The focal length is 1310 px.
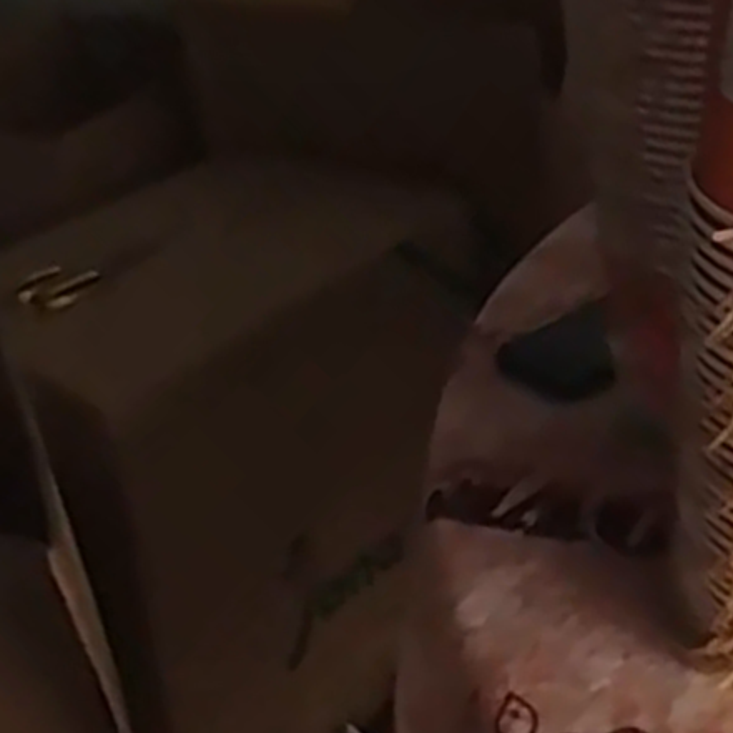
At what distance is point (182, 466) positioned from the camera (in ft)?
4.653

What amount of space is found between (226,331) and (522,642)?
0.795 metres

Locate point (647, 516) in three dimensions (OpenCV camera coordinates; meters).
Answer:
(0.153, 0.082, 0.704)

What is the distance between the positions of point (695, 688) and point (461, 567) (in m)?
0.151

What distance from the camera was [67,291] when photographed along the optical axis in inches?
56.32

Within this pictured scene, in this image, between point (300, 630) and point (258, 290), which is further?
point (300, 630)

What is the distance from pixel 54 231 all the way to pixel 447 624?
0.964 meters

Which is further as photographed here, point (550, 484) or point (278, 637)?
point (278, 637)

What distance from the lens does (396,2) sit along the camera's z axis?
184.2 centimetres

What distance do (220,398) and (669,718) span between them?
2.894ft

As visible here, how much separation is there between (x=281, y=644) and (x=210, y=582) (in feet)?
0.409

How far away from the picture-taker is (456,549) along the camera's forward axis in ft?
2.359

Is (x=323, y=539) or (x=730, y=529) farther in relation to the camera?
(x=323, y=539)

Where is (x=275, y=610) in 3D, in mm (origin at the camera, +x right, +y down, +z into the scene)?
(-106, 287, 1555)

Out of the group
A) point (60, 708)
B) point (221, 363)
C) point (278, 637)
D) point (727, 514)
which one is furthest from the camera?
point (278, 637)

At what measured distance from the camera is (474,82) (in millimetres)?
1713

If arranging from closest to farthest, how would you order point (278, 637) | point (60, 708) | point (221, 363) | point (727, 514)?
point (727, 514)
point (60, 708)
point (221, 363)
point (278, 637)

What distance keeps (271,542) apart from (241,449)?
0.443 ft

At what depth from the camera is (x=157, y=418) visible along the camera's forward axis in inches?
54.14

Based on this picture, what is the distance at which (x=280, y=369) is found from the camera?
1450 millimetres

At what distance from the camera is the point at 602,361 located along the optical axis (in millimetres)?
836

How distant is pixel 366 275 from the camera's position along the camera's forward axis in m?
1.467

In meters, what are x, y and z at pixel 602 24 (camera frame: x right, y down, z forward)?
(0.129, -0.187, 0.709)
